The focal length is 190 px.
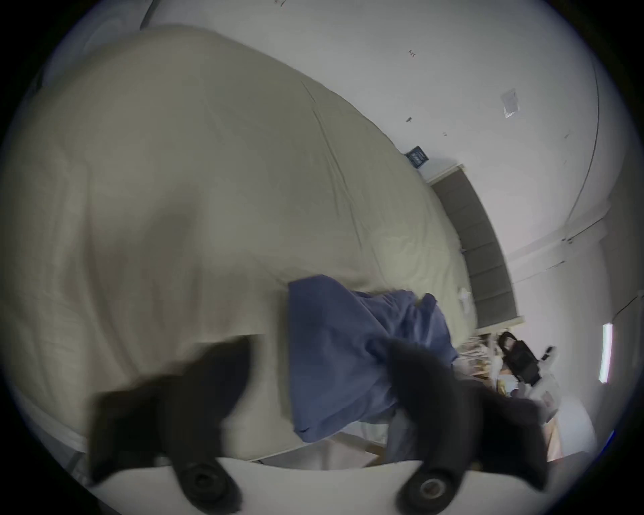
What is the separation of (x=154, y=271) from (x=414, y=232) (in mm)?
559

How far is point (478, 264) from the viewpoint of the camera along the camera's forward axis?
0.904m

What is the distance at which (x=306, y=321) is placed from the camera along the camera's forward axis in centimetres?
13.2

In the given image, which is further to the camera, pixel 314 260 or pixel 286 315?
pixel 314 260

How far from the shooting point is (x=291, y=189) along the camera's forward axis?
0.234m

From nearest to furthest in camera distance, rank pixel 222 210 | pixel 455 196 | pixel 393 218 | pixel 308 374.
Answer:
pixel 308 374, pixel 222 210, pixel 393 218, pixel 455 196

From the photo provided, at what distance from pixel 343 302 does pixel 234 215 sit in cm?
13.0

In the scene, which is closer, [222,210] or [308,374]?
[308,374]

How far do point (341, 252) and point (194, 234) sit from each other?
0.179m

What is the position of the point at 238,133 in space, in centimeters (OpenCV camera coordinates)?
(-11.4, -16.9, 20.6)

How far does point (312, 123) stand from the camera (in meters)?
0.349

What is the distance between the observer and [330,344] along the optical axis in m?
0.125

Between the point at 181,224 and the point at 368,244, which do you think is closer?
the point at 181,224

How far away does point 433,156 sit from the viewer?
1.118 meters

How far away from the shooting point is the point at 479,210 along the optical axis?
95.0 centimetres

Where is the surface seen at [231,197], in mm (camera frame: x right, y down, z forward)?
(-92, -62, 174)

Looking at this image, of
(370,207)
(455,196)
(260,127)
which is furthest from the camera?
(455,196)

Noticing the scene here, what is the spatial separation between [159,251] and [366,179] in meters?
0.409

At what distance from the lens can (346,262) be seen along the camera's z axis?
0.255 meters

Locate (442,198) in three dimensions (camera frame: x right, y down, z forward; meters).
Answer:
(0.886, -0.438, 1.182)

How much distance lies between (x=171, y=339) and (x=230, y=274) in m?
0.073

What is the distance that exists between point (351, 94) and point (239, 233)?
104.6 centimetres

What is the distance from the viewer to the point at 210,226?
0.149m
